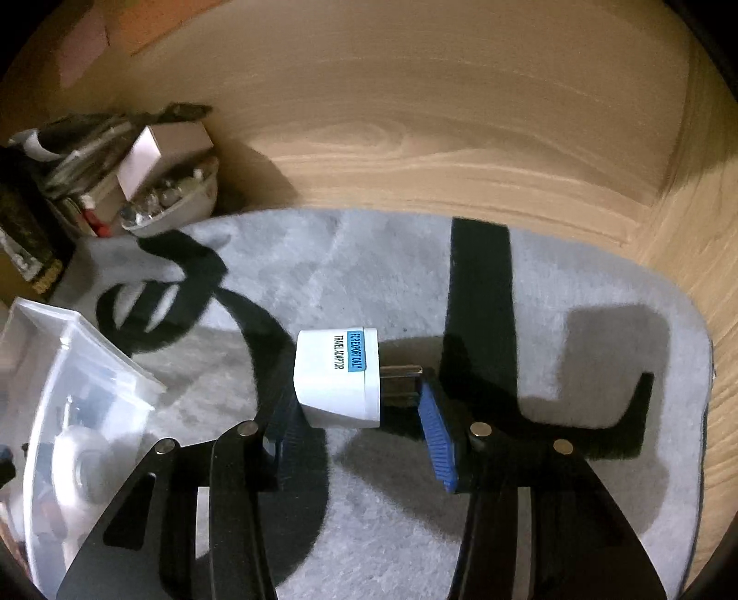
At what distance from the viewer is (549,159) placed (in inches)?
6.79

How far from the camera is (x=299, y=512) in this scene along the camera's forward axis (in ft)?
0.323

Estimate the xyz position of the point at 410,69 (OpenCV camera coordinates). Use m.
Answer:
(0.036, -0.170, 0.150)

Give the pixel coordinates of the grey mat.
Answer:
(369,277)

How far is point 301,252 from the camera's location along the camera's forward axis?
0.186 meters

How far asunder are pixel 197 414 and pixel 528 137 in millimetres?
293

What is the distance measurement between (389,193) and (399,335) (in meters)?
0.150

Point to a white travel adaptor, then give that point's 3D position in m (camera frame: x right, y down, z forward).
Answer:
(334, 374), at (-0.008, 0.022, 0.089)

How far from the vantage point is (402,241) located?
0.181m

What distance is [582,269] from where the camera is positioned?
0.475ft

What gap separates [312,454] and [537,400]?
111 millimetres

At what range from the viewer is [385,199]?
0.245 metres

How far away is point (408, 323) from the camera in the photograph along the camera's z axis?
0.148m

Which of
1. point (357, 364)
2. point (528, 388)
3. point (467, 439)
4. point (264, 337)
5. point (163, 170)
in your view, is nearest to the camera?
point (467, 439)

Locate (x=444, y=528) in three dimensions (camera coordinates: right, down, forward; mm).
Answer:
(35, 93, 89)

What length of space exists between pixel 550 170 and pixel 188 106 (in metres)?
0.318

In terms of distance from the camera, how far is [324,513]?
9.8cm

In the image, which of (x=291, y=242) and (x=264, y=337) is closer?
(x=264, y=337)

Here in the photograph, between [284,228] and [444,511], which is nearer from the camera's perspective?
[444,511]
